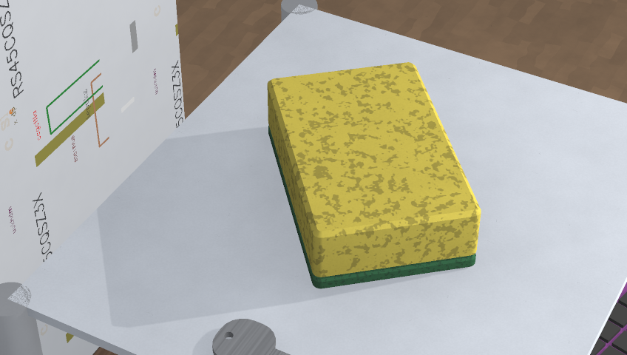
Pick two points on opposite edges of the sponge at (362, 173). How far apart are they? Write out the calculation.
True size ~ 8.0 cm
Opposite edges: (284, 185), (457, 160)
Size in pixels = sqrt((457 - 284)**2 + (185 - 160)**2) = 175 px
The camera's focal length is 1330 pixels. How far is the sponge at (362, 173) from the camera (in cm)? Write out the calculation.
Depth = focal length * true size / size in pixels = 1330 * 8.0 / 175 = 60.8 cm
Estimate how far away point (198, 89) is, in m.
2.33
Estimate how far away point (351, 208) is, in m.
0.56
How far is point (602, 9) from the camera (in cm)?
252.6
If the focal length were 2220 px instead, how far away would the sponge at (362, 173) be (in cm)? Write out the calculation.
Depth = focal length * true size / size in pixels = 2220 * 8.0 / 175 = 101.5 cm
